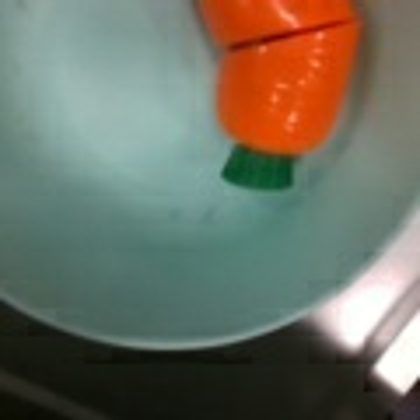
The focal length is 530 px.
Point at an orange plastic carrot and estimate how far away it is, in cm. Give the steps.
Location: (285, 75)
Edge pixels: (218, 94), (344, 94)
Size in the image = 344 − 218 = 126 px
True size ≈ 3.3 cm
Distance from the camera = focal length × true size / size in the image = 530 × 3.3 / 126 = 13.9 cm
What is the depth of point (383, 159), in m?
0.142
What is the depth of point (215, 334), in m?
0.141
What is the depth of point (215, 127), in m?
0.164
